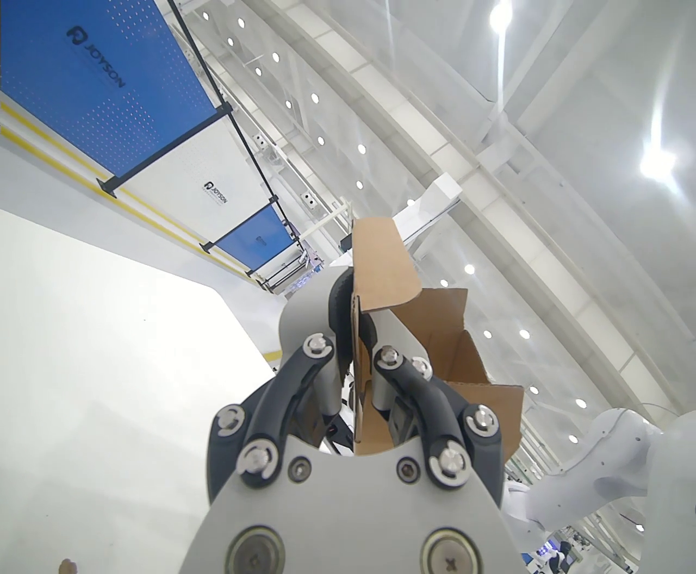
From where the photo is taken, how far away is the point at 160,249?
2.146 m

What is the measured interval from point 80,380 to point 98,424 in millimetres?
45

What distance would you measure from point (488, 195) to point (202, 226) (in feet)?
13.220

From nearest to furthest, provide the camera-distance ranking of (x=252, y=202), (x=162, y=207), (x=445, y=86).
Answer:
(x=162, y=207) → (x=252, y=202) → (x=445, y=86)

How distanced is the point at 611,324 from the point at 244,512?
5482 mm

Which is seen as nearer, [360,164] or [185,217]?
[185,217]

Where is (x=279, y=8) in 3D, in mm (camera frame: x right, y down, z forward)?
(-1379, -5095, 4387)

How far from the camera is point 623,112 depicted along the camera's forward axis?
2.308 m

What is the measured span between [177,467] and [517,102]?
432.3 centimetres

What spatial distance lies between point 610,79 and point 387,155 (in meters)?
3.324

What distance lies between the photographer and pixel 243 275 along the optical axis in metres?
4.064

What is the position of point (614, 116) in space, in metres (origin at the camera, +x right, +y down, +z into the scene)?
(2.687, -1.772, 2.393)

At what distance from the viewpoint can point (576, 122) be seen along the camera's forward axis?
270.8 centimetres

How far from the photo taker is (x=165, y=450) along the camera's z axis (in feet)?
0.840

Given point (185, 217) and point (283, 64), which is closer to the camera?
point (185, 217)

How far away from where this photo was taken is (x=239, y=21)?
5241mm

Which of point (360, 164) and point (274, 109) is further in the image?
point (274, 109)

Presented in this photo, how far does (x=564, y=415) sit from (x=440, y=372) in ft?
23.262

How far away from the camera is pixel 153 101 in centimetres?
161.3

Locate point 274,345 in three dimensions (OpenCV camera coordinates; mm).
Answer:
(-941, 699, 3065)

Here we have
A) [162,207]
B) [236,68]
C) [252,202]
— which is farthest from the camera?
[236,68]

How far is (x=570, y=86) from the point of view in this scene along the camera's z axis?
8.288 feet

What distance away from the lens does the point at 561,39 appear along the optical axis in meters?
2.325
